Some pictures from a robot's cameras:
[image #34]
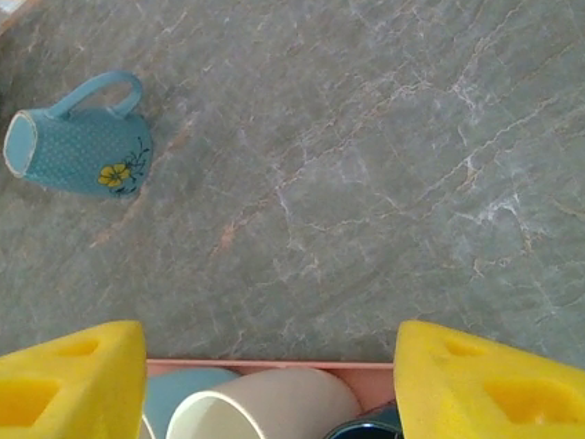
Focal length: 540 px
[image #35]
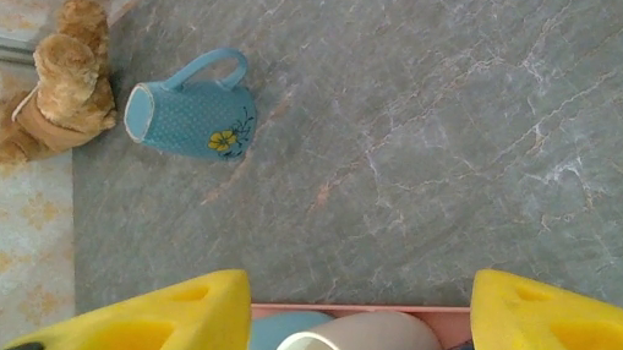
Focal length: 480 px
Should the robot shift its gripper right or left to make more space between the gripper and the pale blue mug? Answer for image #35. right
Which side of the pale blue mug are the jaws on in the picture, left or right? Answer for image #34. right
